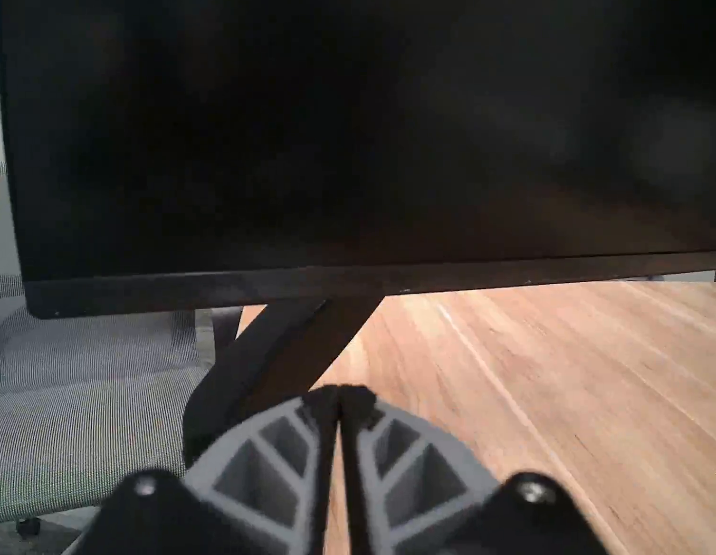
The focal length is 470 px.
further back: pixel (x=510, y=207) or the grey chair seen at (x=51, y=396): grey chair seen at (x=51, y=396)
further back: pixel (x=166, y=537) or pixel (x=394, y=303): pixel (x=394, y=303)
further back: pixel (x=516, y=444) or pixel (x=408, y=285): pixel (x=516, y=444)
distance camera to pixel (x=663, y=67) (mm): 204
